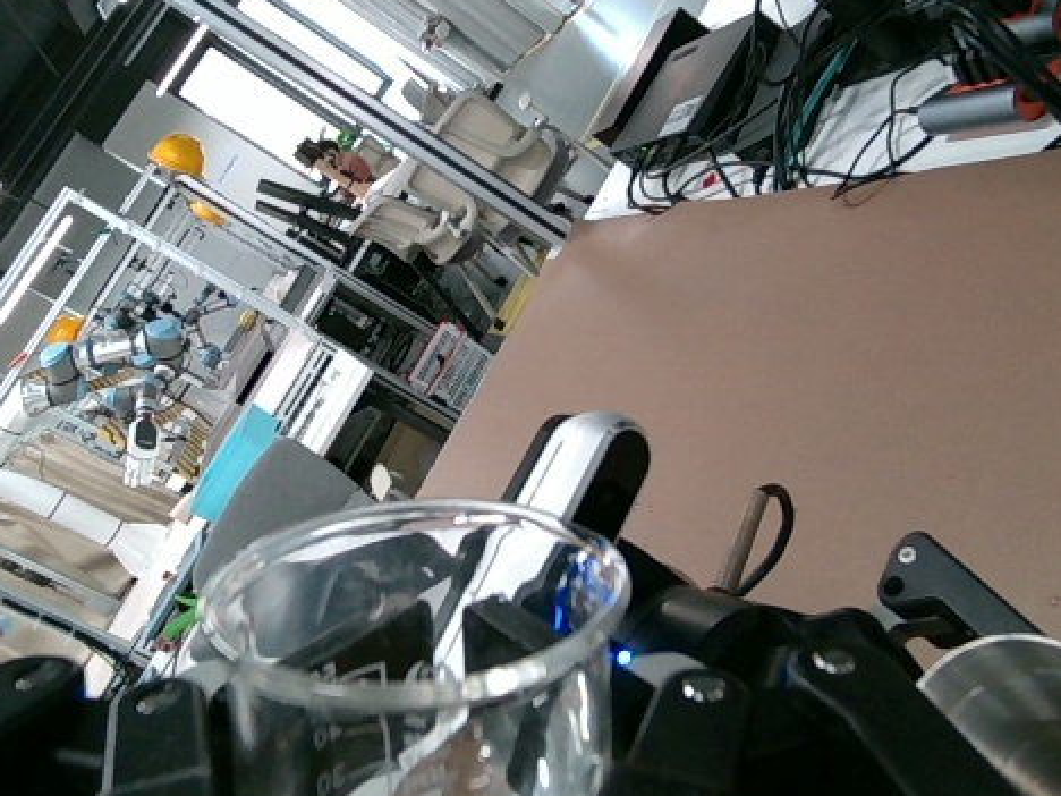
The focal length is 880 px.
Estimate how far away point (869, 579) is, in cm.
51.5
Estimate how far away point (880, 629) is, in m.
0.276
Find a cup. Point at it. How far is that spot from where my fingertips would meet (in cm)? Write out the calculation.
Where the fingertips would meet: pixel (455, 602), depth ≈ 16.4 cm
Cup: pixel (413, 647), depth ≈ 13.4 cm
Ahead = object depth - fingertip depth = 13.4 - 16.4 = -3.0 cm
Right of the fingertips ≈ -0.4 cm
Down from the fingertips ≈ -0.4 cm
Total distance = √(ahead² + right² + down²) = √((-3.0)² + (-0.4)² + (-0.4)²) = 3.1 cm
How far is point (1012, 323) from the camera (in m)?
0.528
